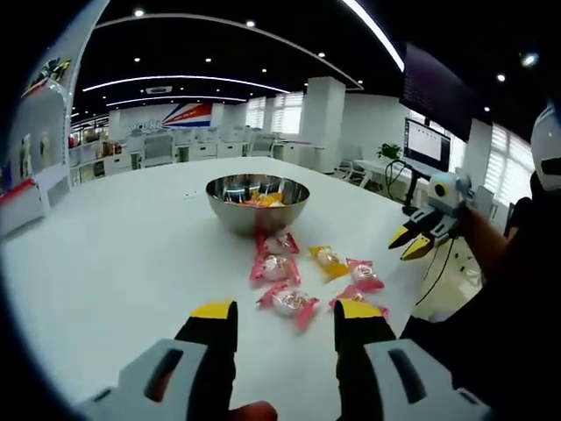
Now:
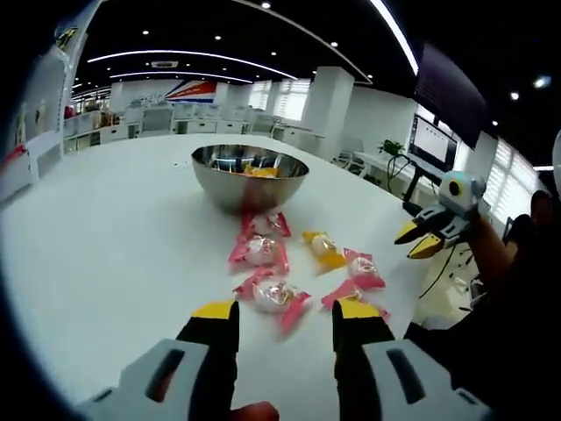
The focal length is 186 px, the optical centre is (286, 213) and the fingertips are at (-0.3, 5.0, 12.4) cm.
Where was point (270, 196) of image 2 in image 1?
[278, 221]
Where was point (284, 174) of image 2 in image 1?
[288, 199]
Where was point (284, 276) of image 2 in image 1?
[297, 287]
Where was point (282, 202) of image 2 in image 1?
[290, 222]
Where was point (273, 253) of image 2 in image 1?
[285, 269]
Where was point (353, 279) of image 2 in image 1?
[355, 284]
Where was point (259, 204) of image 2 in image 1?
[269, 229]
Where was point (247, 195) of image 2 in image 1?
[258, 221]
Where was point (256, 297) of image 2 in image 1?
[275, 305]
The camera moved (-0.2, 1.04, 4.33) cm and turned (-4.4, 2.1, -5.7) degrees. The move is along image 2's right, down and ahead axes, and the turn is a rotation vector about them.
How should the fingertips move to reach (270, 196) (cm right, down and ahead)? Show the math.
Match in image 1: (278, 221)
Lens distortion: too large to triangulate
Depth ~ 25.3 cm
Right of the camera = (x - centre x) * depth / focal length = (270 - 286) * 25.3 / 186 = -2.2 cm
Down from the camera = (y - centre y) * depth / focal length = (196 - 213) * 25.3 / 186 = -2.3 cm
From the fingertips = (right, down, depth) - fingertips = (-2.2, -2.3, 25.3) - (-0.3, 5.0, 12.4) = (-1.9, -7.3, 12.9) cm
Between the fingers? no
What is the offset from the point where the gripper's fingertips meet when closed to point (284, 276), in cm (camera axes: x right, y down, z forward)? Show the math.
Match in image 1: (297, 287)
Lens distortion: small
Corrected for the turn = (297, 287) rotated by (4.4, -2.1, 5.7) degrees = (283, 271)
Disparity in y = 271 - 276 = -5 px, too small to triangulate
Depth ~ 20.9 cm
Right of the camera ~ -0.3 cm
Down from the camera ~ 7.4 cm
From the fingertips = (right, down, depth) - fingertips = (-0.3, 7.4, 20.9) - (-0.3, 5.0, 12.4) = (0.0, 2.4, 8.5) cm
Between the fingers? no
